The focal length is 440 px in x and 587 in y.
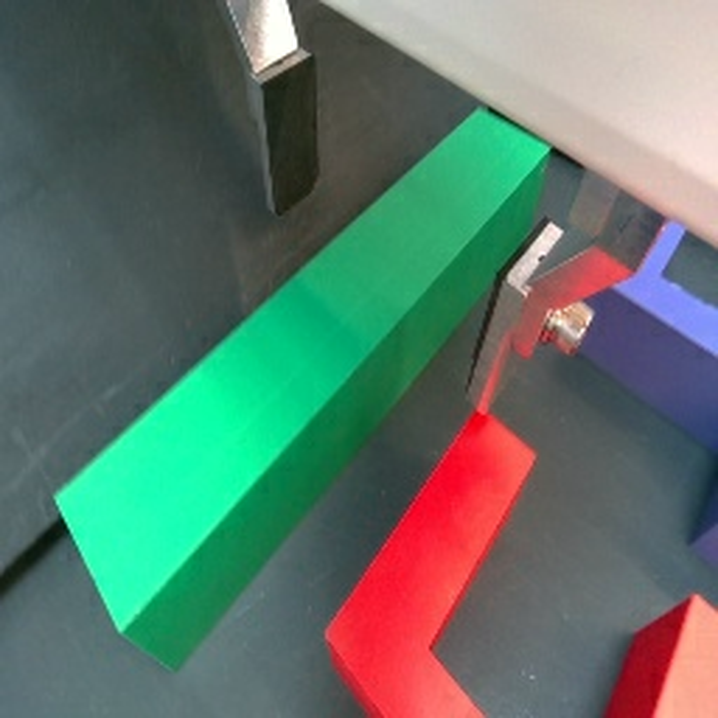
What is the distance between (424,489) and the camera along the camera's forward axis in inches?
4.81

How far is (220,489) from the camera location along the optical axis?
0.382ft

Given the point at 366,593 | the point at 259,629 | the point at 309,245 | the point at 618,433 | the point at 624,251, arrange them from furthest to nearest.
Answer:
1. the point at 309,245
2. the point at 618,433
3. the point at 259,629
4. the point at 366,593
5. the point at 624,251

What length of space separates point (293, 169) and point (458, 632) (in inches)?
5.47

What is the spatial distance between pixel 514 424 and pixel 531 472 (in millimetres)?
15

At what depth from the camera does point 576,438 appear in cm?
16.2

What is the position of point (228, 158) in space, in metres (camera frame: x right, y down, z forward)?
(-0.045, -0.056, 0.160)

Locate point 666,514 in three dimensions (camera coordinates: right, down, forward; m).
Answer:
(0.107, 0.039, 0.148)

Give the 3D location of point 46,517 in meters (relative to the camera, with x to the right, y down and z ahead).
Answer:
(-0.099, 0.038, 0.141)

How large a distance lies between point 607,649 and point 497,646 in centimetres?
3.2

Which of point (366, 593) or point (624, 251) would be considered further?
point (366, 593)

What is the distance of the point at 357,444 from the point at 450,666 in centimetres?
6.1

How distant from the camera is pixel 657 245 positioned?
16.6 cm

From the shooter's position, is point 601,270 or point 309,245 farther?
point 309,245

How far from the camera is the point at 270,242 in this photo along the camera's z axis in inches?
7.04

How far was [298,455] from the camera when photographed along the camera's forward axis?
130 millimetres

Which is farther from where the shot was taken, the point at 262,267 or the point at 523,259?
the point at 262,267

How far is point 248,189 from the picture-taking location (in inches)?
6.72

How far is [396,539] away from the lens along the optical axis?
0.116 m

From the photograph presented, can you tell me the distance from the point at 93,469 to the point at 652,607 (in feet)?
0.551

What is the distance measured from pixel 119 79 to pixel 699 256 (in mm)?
246

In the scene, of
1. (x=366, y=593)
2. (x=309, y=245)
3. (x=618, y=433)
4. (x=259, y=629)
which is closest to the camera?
(x=366, y=593)

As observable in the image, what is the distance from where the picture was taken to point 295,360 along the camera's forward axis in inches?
5.35
